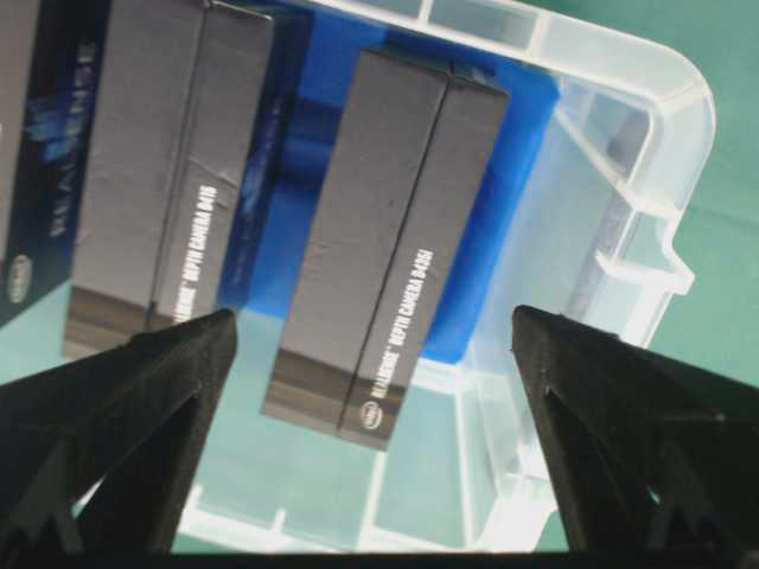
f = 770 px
Question: What is the distance between the camera and the black box at (396, 94)?
Answer: About 256 mm

Question: open gripper how much for the black box at (396, 94)?
Answer: About 30 mm

Question: how long is the thing, the black box at (396, 94)
Answer: About 141 mm

